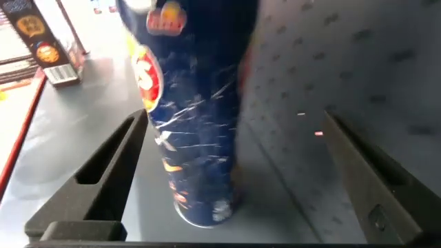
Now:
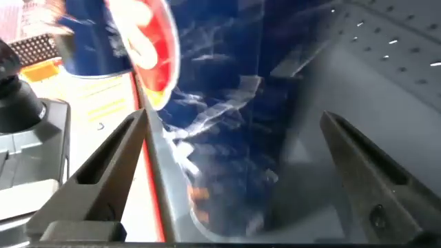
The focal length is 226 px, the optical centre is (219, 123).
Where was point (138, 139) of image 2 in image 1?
on the gripper
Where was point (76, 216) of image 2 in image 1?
on the gripper
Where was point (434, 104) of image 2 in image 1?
[283, 170]
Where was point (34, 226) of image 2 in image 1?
on the gripper
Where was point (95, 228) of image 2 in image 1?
on the gripper
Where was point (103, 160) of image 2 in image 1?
on the gripper
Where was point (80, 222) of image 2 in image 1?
on the gripper
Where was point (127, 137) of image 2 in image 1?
on the gripper
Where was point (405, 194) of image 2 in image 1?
on the gripper
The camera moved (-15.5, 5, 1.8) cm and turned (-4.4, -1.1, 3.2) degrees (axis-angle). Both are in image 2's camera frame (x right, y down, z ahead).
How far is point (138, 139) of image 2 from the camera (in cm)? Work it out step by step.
Match in image 1: it moves with the camera, so can't triangulate
Estimated depth ≈ 10.8 cm
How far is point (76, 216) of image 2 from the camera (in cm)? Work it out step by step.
Match in image 1: it moves with the camera, so can't triangulate
Estimated depth ≈ 6.5 cm
